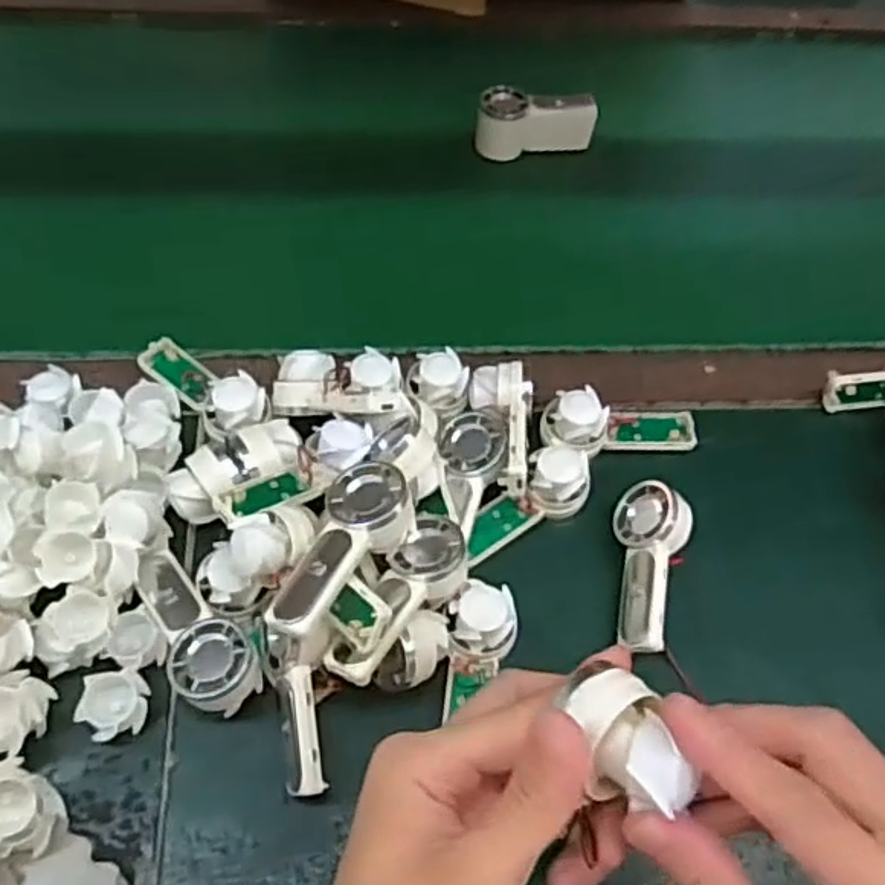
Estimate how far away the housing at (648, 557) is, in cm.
46.4
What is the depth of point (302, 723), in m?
0.39
